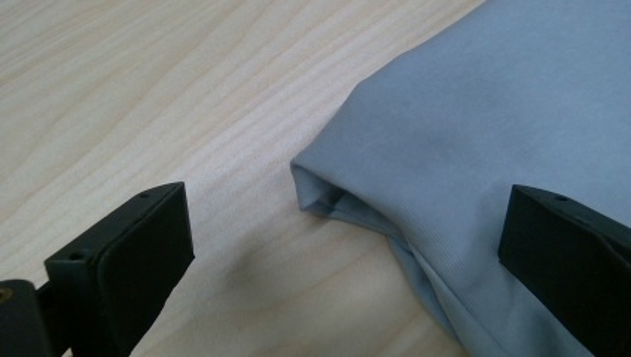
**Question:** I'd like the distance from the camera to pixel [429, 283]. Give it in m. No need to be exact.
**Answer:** 0.10 m

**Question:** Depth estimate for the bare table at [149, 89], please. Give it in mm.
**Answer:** 138 mm

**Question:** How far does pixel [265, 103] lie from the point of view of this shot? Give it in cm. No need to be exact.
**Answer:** 13 cm

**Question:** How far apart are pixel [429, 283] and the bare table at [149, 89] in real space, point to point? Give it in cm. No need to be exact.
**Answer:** 13 cm

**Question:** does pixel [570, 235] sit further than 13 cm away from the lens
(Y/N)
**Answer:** N

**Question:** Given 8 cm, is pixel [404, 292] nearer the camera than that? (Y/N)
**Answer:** N

